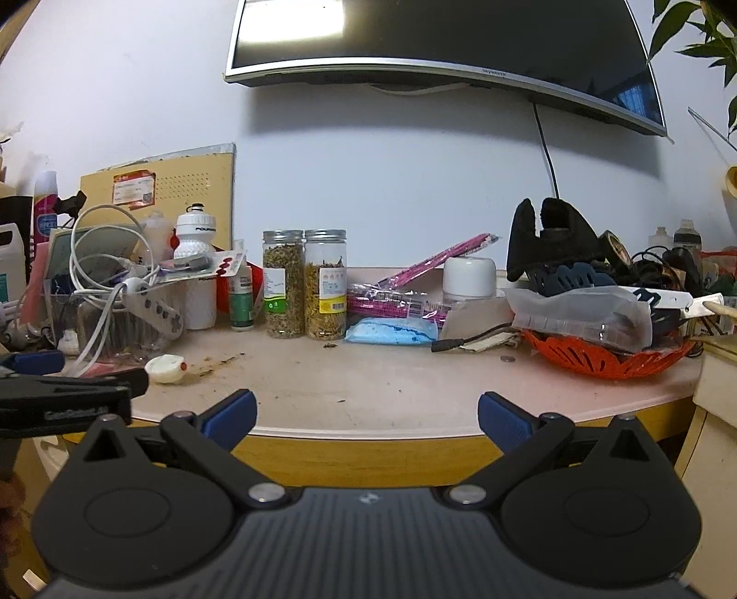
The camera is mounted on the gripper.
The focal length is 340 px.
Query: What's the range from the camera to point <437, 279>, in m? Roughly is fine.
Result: 0.54 m
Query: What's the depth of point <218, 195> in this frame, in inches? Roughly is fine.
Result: 23 in
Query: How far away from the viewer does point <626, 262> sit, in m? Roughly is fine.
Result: 0.32 m
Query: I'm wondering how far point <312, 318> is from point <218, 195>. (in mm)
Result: 333 mm
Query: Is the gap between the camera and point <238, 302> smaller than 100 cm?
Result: Yes
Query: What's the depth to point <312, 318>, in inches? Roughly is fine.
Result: 18 in
